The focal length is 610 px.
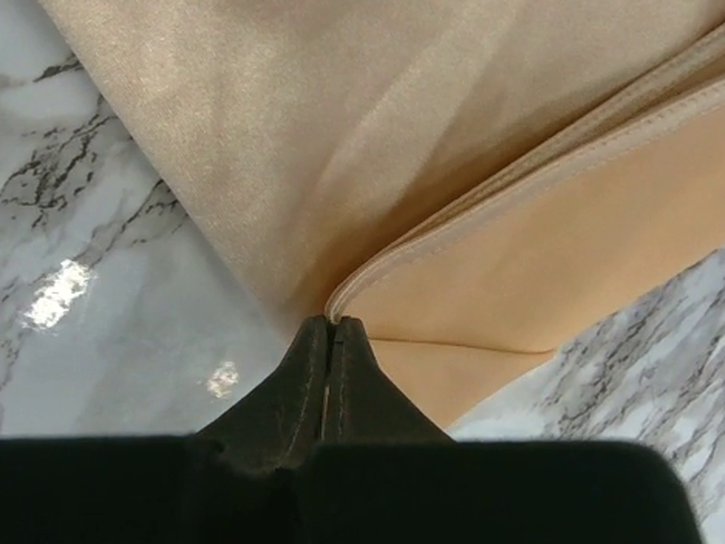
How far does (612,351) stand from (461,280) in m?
0.085

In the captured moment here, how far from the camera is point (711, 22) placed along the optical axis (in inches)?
7.14

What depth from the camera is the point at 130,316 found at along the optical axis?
160 millimetres

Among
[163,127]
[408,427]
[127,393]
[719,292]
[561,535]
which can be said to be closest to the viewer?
[561,535]

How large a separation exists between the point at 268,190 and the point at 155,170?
2.8cm

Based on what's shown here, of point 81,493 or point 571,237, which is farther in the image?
point 571,237

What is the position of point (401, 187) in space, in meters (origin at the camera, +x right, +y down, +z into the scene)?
(0.011, -0.024, 0.171)

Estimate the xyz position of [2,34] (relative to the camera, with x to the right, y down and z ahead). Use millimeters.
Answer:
(-76, -50, 125)

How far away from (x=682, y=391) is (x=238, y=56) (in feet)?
0.729

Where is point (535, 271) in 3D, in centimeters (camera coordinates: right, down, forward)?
(5.4, 0.0, 18.9)

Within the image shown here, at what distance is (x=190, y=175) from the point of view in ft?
0.488

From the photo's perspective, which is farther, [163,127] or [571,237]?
[571,237]

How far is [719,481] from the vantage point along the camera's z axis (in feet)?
0.960

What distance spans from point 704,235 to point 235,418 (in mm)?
184

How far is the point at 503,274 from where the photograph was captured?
18.6 cm

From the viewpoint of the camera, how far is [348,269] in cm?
17.7

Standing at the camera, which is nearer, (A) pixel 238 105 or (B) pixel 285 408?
(B) pixel 285 408

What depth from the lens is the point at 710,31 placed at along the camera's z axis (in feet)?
0.599

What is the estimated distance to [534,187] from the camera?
0.177 meters

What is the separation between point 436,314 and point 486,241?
0.026m

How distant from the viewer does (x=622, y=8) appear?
17.0 centimetres

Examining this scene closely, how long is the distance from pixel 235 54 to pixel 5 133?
54 mm

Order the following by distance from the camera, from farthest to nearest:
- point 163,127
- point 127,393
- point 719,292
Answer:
point 719,292 > point 127,393 > point 163,127
